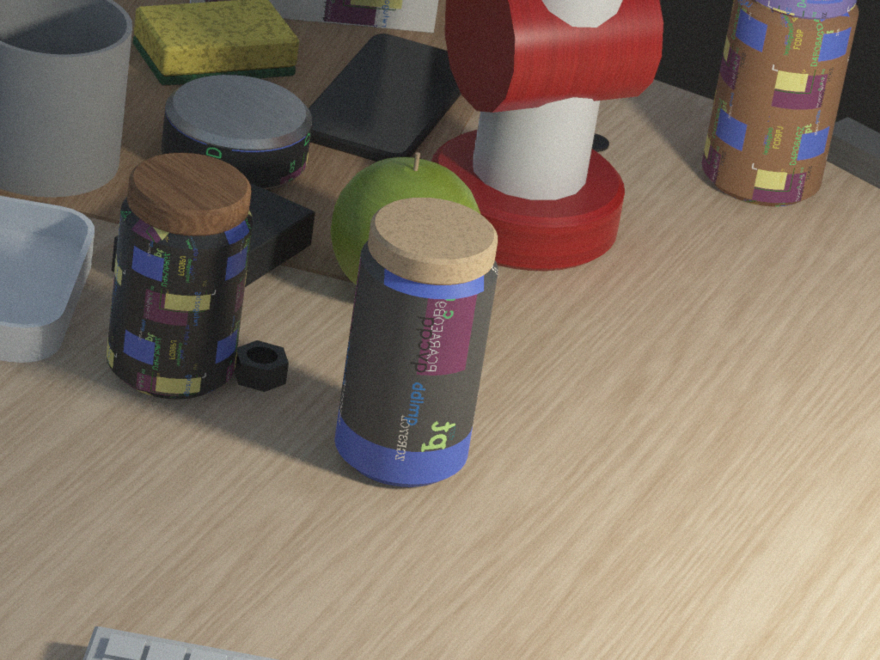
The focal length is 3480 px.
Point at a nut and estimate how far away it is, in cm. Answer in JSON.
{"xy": [261, 366], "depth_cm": 181.4}
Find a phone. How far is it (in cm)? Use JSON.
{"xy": [385, 100], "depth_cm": 208.9}
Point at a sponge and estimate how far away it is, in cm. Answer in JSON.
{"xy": [215, 40], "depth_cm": 208.7}
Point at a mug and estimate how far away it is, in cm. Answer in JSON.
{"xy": [62, 94], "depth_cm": 192.1}
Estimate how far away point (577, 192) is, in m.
1.97
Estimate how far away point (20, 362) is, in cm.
181.1
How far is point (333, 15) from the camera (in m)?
2.18
